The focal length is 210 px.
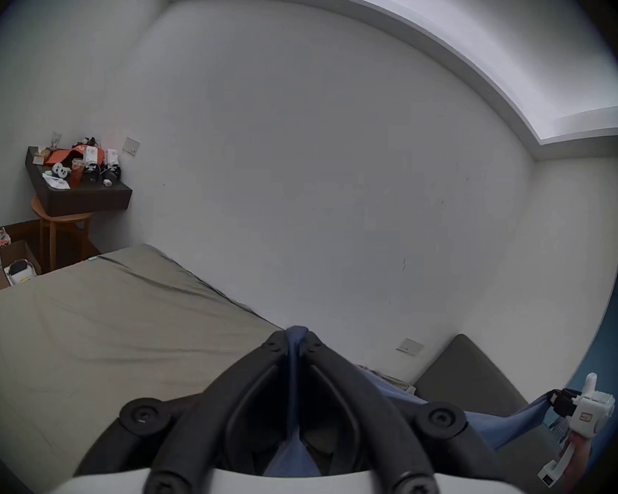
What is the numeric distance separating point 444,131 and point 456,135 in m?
0.086

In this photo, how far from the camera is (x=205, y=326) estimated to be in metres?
0.795

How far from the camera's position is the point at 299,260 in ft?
3.361

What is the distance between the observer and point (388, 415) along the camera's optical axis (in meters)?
0.047

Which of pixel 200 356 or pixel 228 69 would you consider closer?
pixel 200 356

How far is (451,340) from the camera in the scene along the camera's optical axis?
1.080 m

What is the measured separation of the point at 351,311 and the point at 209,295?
758mm

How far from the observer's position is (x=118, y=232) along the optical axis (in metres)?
1.043

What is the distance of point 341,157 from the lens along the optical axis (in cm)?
92.0

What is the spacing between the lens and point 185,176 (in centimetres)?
96.1

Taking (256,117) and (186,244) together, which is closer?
(256,117)

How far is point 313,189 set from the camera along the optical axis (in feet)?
3.132

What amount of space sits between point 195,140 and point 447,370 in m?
1.980

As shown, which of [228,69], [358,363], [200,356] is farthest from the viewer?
[358,363]

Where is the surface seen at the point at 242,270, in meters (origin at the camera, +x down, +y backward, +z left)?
(0.127, -1.049, 0.348)

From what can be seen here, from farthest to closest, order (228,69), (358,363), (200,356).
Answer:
(358,363) > (228,69) > (200,356)

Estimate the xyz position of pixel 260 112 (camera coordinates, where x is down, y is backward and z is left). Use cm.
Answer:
(-67.9, -88.4, 23.5)

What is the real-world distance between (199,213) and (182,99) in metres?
0.723

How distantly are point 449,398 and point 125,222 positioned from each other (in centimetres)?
228.1

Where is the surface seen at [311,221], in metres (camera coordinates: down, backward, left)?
(-0.121, -0.985, -0.014)

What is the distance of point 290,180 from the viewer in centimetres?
95.0

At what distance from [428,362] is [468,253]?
755 millimetres

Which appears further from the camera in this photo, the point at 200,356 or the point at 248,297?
the point at 248,297
